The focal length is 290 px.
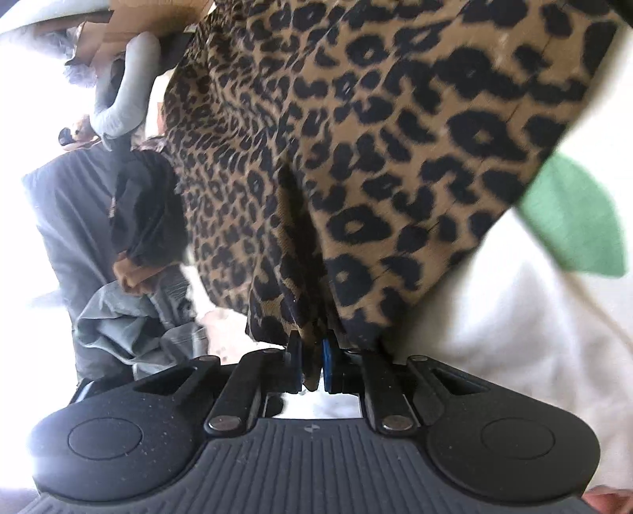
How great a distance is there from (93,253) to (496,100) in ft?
2.802

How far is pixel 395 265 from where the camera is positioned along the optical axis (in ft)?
0.398

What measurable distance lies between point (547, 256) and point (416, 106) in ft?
0.240

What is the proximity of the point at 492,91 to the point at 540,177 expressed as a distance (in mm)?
33

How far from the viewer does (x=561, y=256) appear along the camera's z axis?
7.1cm

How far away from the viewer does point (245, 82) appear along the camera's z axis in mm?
211

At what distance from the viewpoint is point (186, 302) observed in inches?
22.69

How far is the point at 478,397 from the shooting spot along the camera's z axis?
0.199 feet

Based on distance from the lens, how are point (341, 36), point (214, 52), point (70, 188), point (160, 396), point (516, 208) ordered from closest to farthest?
point (160, 396), point (516, 208), point (341, 36), point (214, 52), point (70, 188)

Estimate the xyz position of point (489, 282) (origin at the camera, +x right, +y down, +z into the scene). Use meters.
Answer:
(0.064, 0.005, 0.094)

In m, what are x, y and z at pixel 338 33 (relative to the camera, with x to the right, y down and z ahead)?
(0.012, -0.117, 0.111)

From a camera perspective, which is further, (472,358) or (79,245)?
(79,245)

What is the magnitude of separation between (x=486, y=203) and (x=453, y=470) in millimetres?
85

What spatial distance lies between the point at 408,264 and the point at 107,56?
0.859 m

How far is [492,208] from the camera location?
8.8 cm

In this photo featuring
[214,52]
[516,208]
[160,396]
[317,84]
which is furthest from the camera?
[214,52]

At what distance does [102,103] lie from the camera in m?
0.514

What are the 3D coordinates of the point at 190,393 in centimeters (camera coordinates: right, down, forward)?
(-3.2, 3.2, 6.6)

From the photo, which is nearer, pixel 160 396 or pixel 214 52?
pixel 160 396

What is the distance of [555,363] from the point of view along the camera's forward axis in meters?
0.071

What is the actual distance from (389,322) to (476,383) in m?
0.057

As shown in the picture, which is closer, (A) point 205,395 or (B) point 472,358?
(A) point 205,395

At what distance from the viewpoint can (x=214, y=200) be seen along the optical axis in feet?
0.920
